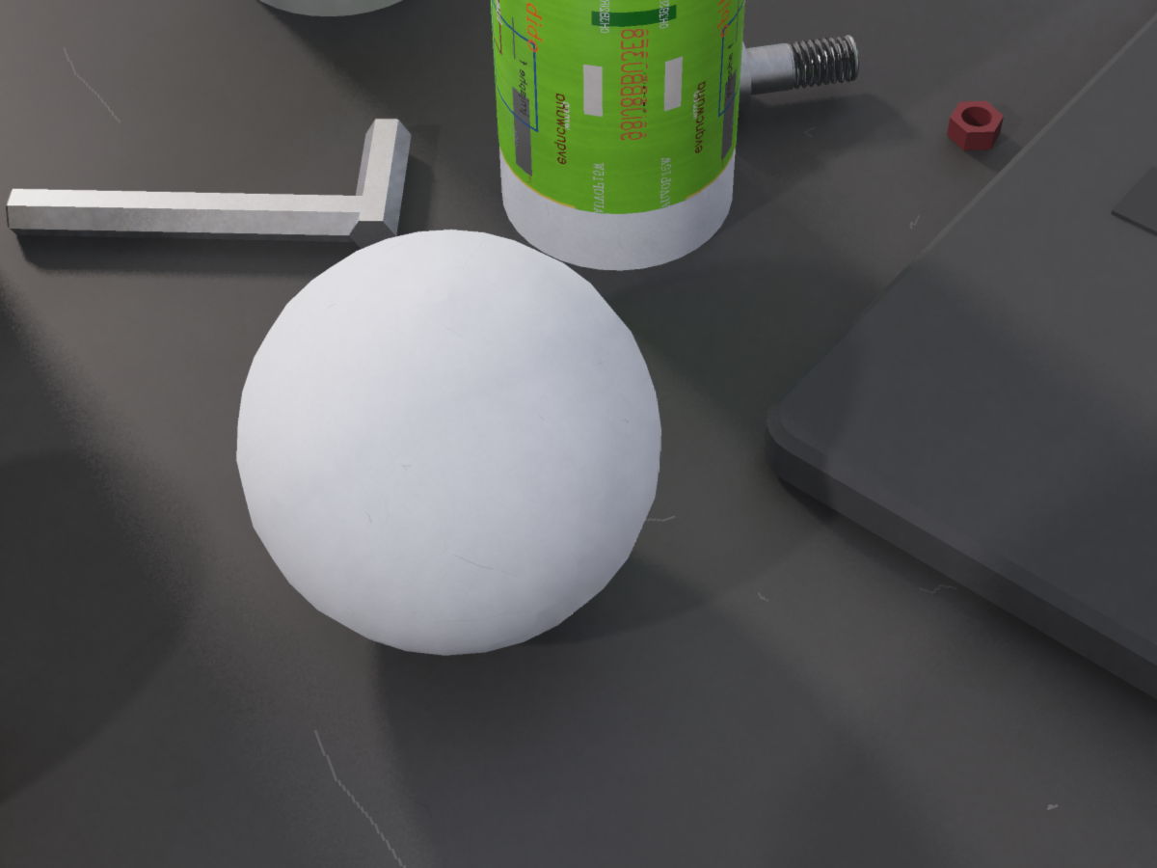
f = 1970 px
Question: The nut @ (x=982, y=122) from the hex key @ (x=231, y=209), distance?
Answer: Roughly 15.5cm.

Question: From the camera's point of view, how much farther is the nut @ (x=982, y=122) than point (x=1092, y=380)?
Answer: Roughly 6.1cm.

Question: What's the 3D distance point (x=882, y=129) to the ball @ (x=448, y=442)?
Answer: Roughly 16.7cm.

